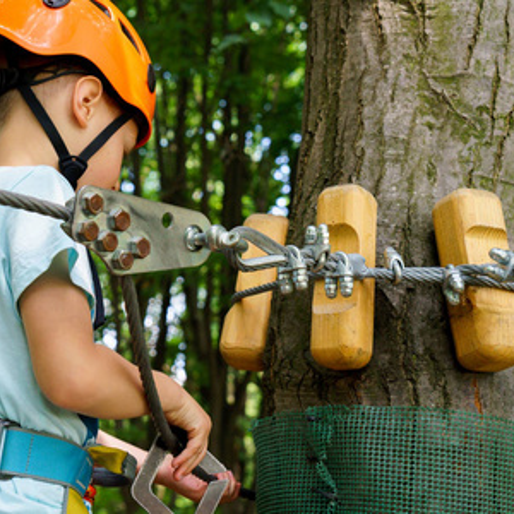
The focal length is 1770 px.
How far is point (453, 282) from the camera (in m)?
1.91
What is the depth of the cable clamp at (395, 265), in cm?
192.3
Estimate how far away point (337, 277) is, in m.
1.92
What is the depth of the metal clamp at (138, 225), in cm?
172.7
